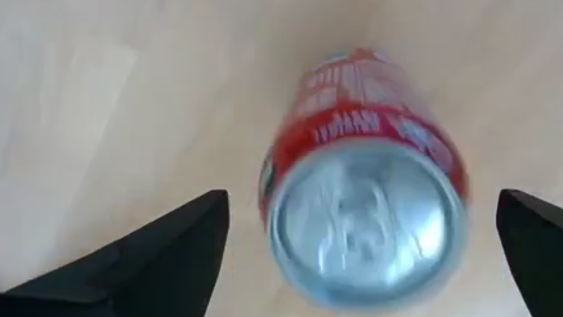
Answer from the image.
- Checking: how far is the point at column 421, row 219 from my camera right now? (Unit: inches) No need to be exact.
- 4 in, roughly.
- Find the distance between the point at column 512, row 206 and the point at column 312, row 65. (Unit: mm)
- approx 146 mm
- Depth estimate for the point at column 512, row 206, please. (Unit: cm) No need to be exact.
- It's roughly 9 cm from the lens.
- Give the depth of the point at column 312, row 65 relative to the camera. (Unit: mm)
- Maybe 220 mm.
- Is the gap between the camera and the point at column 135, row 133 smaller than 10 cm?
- No
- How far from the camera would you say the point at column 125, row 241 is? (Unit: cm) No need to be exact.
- The point at column 125, row 241 sits about 8 cm away.
